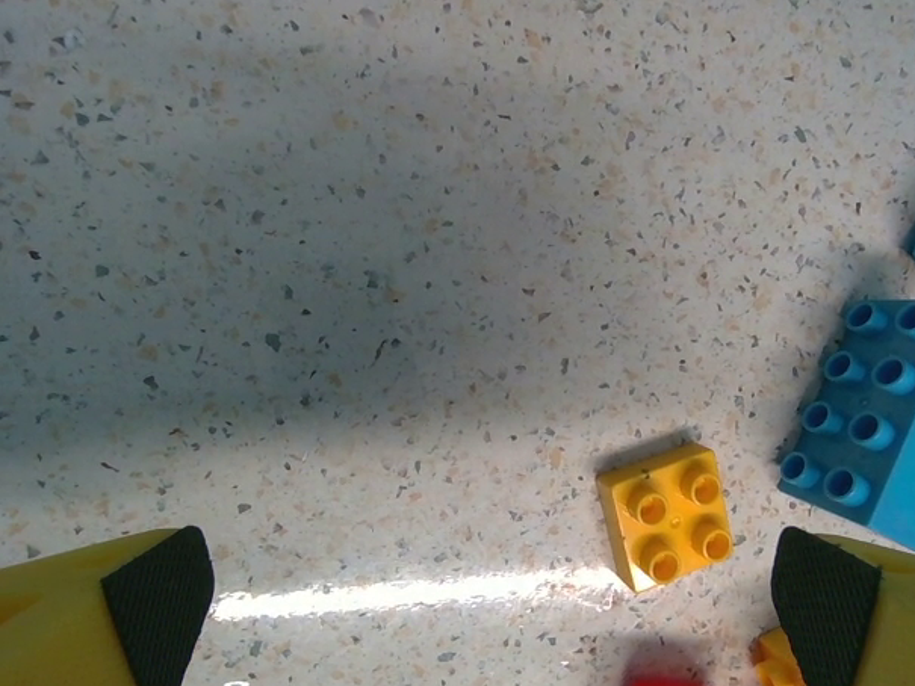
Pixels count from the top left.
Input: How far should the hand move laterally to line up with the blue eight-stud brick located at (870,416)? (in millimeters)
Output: It's 100 millimeters to the right.
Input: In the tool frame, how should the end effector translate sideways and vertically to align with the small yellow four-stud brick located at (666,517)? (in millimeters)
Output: Go 45 millimeters to the right and 35 millimeters down.
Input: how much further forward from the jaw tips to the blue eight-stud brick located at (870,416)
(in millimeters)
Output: Approx. 63 millimeters.
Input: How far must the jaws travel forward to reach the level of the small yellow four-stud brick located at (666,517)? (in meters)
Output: 0.048 meters more.
